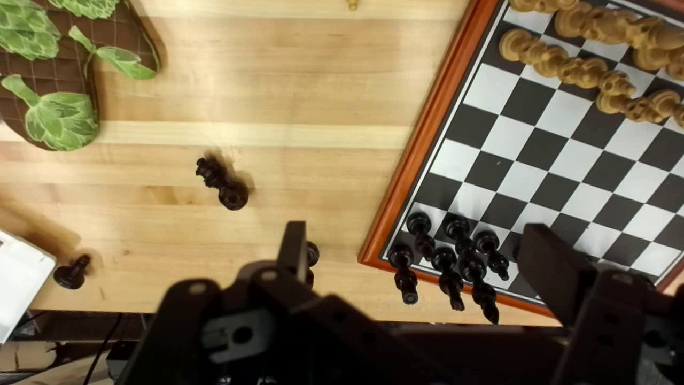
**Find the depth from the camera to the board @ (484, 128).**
39.7 centimetres

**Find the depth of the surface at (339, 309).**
9.2 centimetres

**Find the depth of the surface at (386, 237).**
46.0 centimetres

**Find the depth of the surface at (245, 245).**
49.8 centimetres

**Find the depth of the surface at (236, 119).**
42.4 centimetres

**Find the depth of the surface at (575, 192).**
42.8 centimetres

